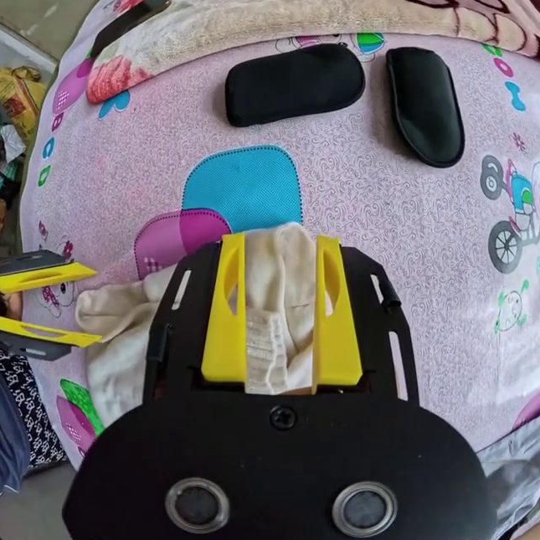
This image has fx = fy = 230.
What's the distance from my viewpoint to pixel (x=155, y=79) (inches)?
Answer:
Close to 11.0 in.
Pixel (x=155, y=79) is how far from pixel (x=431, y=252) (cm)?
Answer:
About 48.3 cm.
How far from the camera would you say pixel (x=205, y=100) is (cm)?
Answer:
Looks like 26.4 cm.
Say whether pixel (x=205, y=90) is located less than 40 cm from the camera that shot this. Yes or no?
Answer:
yes
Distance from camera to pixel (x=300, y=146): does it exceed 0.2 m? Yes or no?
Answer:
yes
